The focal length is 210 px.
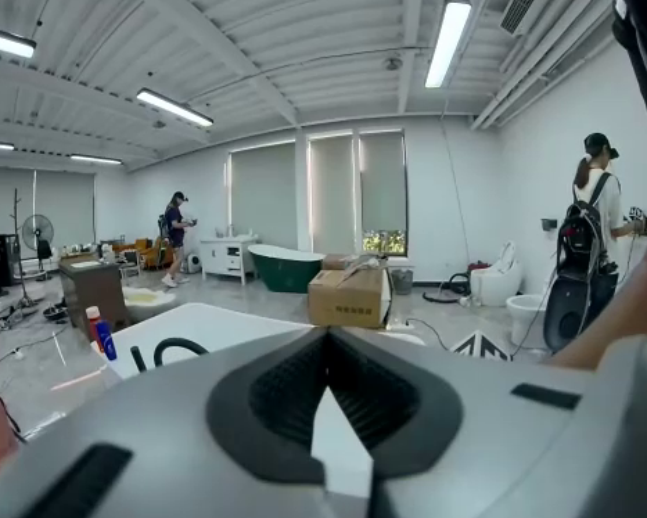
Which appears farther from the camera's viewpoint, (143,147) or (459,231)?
(143,147)

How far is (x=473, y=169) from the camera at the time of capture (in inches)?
105.03

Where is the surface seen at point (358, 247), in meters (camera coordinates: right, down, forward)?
(0.587, -0.194, 3.505)

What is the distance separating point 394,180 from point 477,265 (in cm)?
184.0

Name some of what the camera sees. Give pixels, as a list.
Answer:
- blue bottle (104,338)

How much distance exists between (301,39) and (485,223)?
3.526m

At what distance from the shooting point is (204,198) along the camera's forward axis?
159.68 inches

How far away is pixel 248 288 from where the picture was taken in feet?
11.077

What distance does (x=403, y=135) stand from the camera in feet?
9.528

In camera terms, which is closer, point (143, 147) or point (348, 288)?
point (348, 288)

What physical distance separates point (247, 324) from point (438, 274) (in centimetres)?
303.1

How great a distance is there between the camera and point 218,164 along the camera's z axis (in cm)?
382.9

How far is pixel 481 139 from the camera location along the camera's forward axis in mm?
2502

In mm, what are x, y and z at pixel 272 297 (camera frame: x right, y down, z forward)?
(-748, 569, 3037)

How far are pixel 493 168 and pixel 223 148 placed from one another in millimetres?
5059

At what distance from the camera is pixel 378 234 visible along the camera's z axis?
11.207 feet

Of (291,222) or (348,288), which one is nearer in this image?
(348,288)

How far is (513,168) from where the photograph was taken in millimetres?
2256
